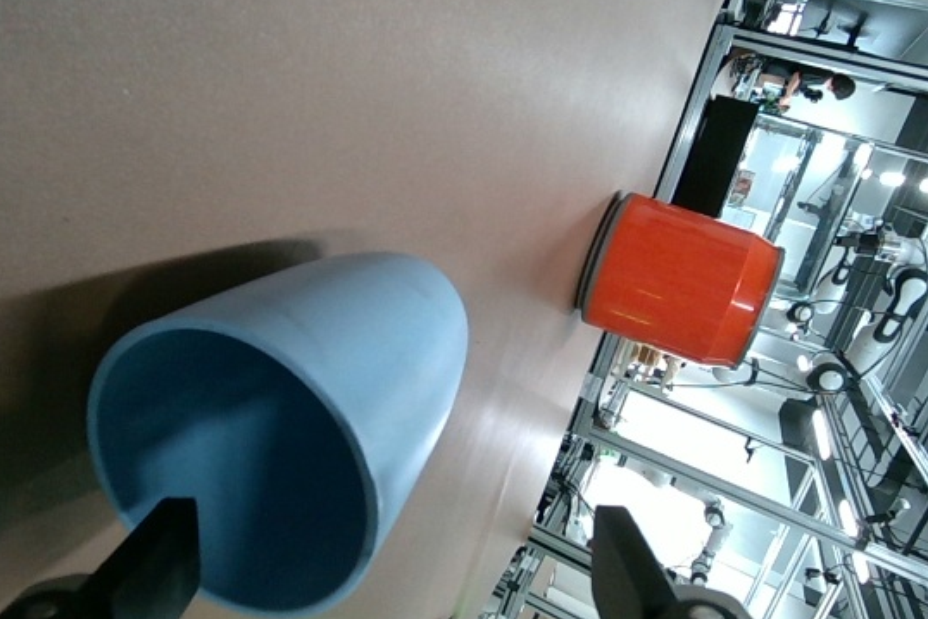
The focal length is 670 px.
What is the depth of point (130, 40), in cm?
13.6
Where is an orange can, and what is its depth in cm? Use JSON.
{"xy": [677, 280], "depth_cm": 76.5}
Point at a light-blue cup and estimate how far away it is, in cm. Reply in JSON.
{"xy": [285, 402], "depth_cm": 20.1}
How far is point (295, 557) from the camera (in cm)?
16.7
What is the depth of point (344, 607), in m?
0.409
